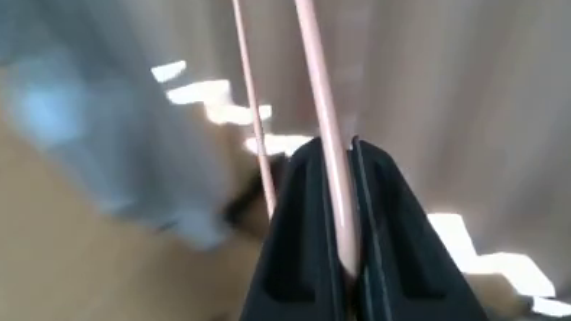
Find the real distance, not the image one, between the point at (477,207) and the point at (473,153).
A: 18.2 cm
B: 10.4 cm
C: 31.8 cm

A

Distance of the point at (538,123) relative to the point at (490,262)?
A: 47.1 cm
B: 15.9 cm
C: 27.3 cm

A

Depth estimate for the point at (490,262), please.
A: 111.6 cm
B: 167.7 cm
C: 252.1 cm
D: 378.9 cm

A

